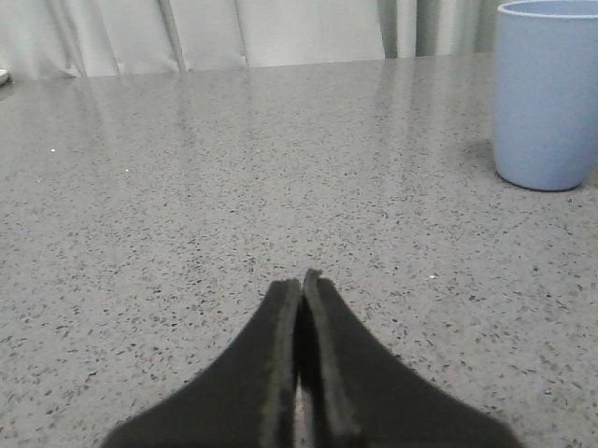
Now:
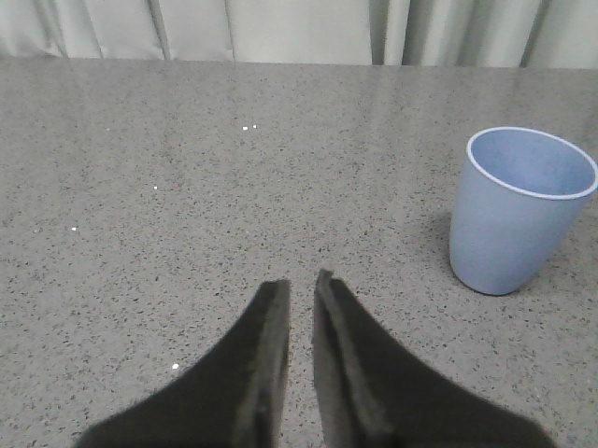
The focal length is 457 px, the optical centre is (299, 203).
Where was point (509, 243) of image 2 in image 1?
[566, 98]
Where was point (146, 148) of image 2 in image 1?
[158, 123]
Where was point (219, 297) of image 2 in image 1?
[233, 215]
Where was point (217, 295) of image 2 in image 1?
[231, 214]
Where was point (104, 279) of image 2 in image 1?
[105, 210]
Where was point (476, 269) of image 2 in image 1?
[530, 155]
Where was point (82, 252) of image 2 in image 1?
[84, 193]
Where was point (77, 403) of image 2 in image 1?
[62, 306]
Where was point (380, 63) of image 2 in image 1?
[394, 56]
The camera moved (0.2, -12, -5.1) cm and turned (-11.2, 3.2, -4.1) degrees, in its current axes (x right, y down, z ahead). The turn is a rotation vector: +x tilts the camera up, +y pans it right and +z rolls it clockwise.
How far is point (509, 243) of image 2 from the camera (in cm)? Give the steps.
Same point in image 1: (566, 98)
Lens distortion: small
With the camera's turn undone = (566, 98) rotated by (11.2, -3.2, 4.1) degrees = (558, 23)
Shift in y = 23 - 243 = -220 px
Pixels from centre = 23 - 203 = -180 px
Depth = (focal length * move down - pixels from centre * move ahead) / shift = (457 * (-12) - (-180) * (-5.1)) / (-220) = (-5484 - 918) / (-220) = -6402 / (-220) = 29.1 cm
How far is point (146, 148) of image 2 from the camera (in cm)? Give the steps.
Same point in image 1: (158, 123)
Lens distortion: small
With the camera's turn undone = (158, 123) rotated by (11.2, -3.2, 4.1) degrees = (130, 12)
Shift in y = 12 - 148 = -136 px
Pixels from centre = 12 - 203 = -191 px
Depth = (focal length * move down - pixels from centre * move ahead) / shift = (457 * (-12) - (-191) * (-5.1)) / (-136) = (-5484 - 974.1) / (-136) = -6458.1 / (-136) = 47.5 cm
